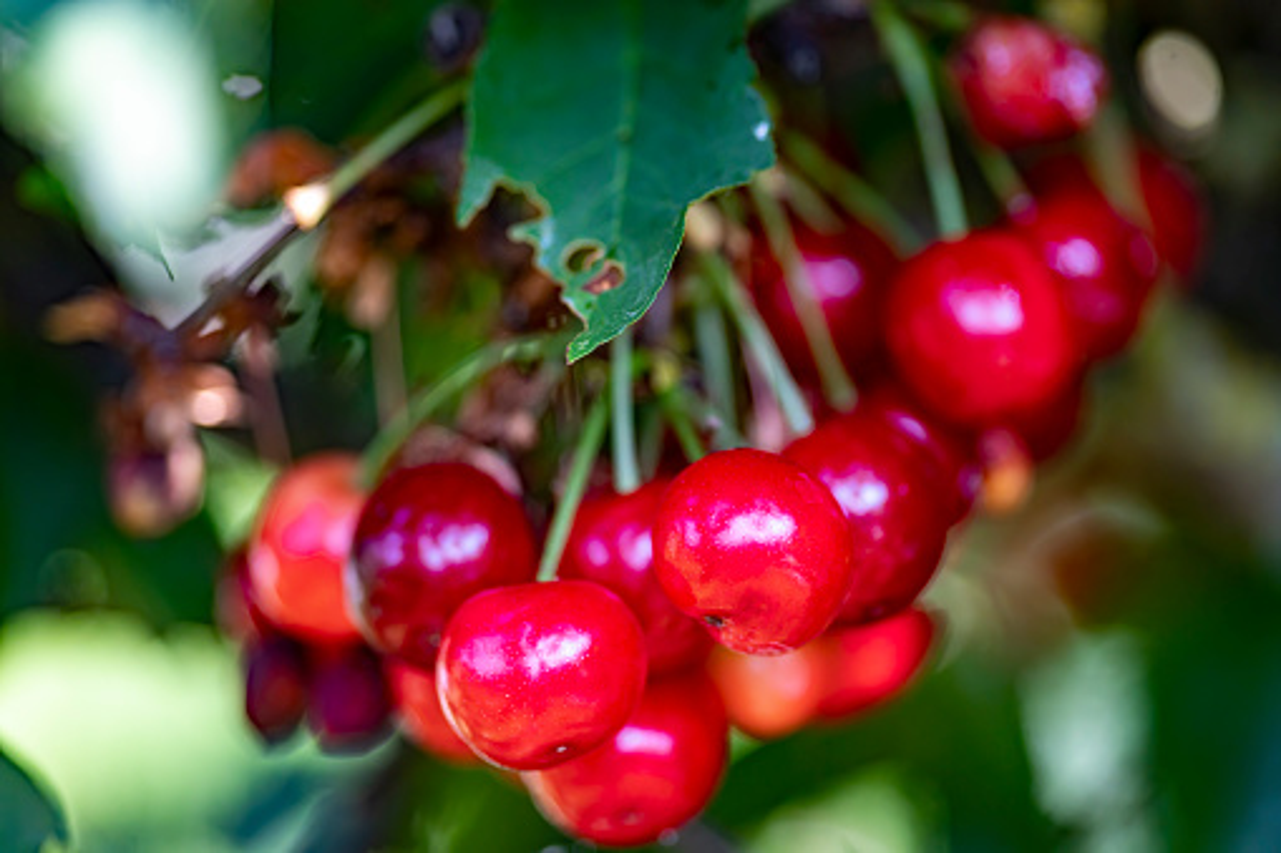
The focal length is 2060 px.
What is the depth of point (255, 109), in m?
0.254
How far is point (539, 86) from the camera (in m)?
0.206
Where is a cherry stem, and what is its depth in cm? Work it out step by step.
Location: (804, 298)
Edge pixels: (758, 182), (846, 408)
Size in pixels = sqrt((846 - 758)**2 + (408 - 182)**2) = 243 px
Physical size ~ 2.7 cm
Distance = focal length * physical size / size in pixels = 2060 * 2.7 / 243 = 22.9 cm
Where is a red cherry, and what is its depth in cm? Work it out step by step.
Location: (879, 509)
Edge pixels: (849, 416), (909, 602)
Size in pixels = sqrt((909 - 849)**2 + (602 - 416)**2) = 195 px
Physical size ~ 1.9 cm
Distance = focal length * physical size / size in pixels = 2060 * 1.9 / 195 = 20.1 cm
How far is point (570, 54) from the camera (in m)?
0.210
